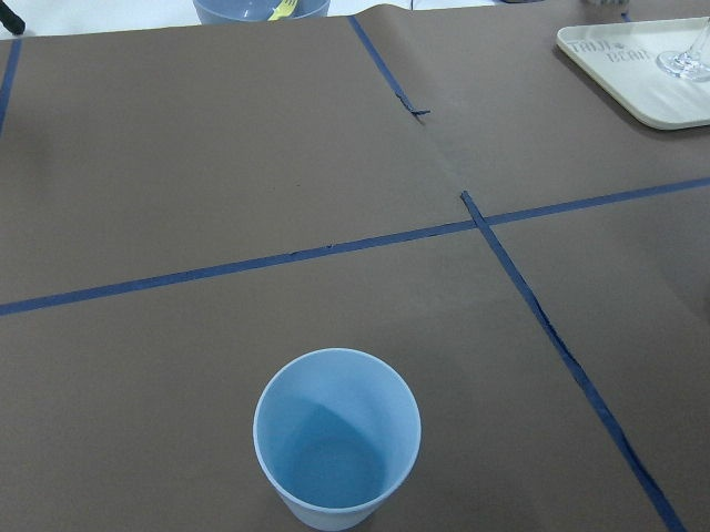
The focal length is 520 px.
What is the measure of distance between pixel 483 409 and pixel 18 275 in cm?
34.5

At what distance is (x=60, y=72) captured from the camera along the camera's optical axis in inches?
21.72

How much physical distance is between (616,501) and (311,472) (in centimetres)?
18.0

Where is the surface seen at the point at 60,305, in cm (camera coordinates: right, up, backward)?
(-20.9, -2.6, -36.5)

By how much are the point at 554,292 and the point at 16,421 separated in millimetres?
378

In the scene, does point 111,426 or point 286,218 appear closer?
point 111,426

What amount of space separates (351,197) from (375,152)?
7.1 cm

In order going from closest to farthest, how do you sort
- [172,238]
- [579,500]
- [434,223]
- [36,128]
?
[579,500]
[172,238]
[434,223]
[36,128]

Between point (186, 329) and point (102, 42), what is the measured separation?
424mm

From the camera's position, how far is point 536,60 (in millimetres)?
640

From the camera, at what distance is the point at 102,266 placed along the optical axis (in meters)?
0.389

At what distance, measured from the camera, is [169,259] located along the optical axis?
1.305 ft

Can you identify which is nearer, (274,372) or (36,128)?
(274,372)

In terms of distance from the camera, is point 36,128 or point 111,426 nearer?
point 111,426

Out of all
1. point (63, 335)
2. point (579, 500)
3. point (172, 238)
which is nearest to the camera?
point (579, 500)

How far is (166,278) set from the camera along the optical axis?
386 mm

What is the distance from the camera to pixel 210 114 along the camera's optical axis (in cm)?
52.1

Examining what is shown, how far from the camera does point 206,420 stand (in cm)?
31.8

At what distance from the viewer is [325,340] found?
36.0 centimetres

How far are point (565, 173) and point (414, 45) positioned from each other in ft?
0.877

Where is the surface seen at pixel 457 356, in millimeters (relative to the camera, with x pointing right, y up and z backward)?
(71, -61, -360)

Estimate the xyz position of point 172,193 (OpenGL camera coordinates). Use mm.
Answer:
(-158, 65, -445)

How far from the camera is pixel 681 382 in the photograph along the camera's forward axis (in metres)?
0.357
